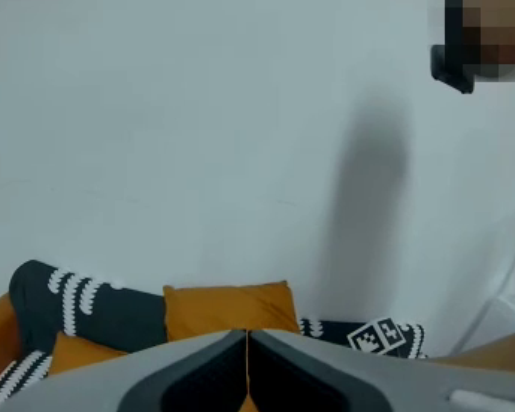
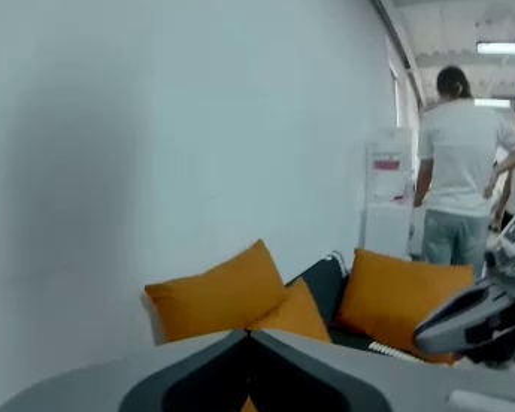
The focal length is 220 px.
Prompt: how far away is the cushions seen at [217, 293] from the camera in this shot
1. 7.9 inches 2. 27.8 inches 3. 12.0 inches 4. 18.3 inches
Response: 4. 18.3 inches

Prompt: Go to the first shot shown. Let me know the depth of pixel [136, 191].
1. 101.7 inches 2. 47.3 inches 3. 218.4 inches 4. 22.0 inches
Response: 4. 22.0 inches

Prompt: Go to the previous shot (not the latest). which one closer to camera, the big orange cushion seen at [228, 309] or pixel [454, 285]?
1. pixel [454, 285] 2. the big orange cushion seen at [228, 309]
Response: 2. the big orange cushion seen at [228, 309]

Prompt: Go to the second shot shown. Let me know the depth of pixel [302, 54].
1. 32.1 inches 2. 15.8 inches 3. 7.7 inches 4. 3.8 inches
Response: 1. 32.1 inches

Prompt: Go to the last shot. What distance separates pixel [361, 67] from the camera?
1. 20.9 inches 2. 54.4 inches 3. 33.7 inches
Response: 2. 54.4 inches

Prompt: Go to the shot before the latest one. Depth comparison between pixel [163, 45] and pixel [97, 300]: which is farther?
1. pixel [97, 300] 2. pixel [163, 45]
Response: 1. pixel [97, 300]

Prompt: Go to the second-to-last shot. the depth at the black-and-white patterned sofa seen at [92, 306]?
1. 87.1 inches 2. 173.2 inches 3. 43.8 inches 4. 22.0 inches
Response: 4. 22.0 inches

